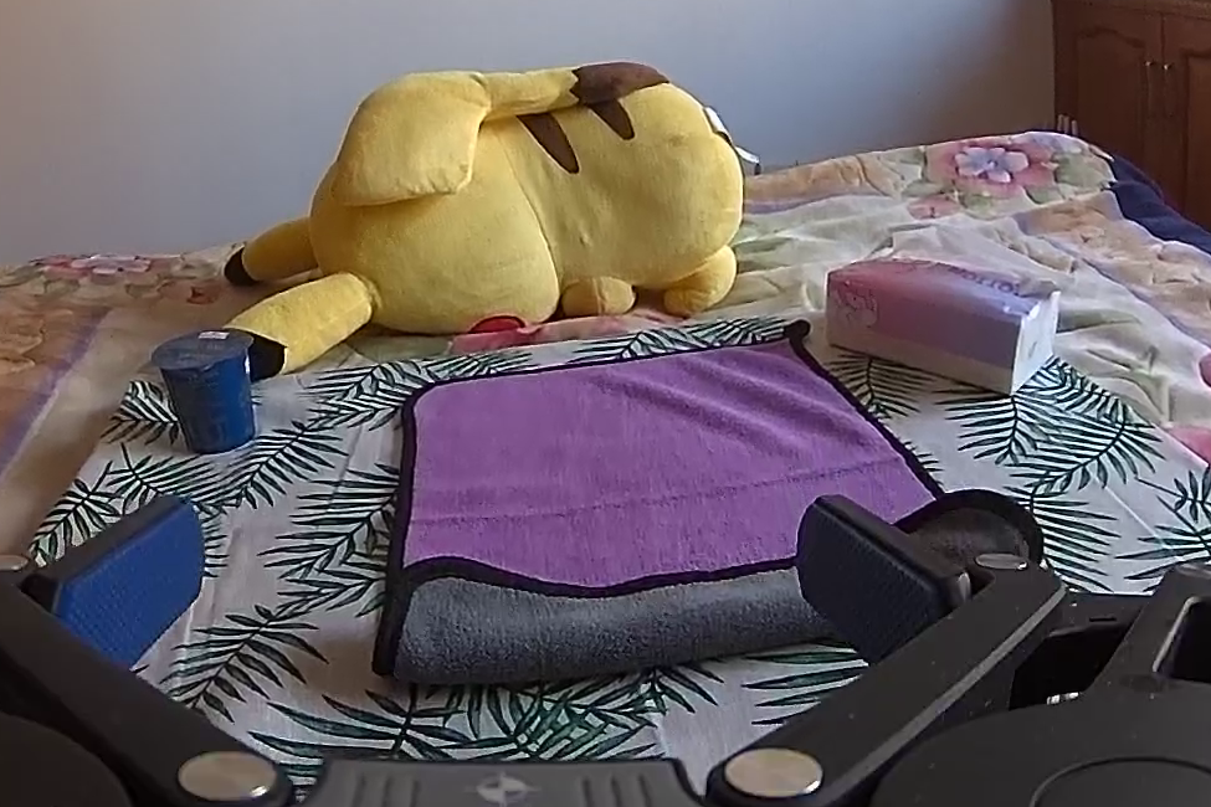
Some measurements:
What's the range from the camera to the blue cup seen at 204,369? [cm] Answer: Approximately 55.2 cm.
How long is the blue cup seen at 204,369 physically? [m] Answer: Approximately 0.079 m.
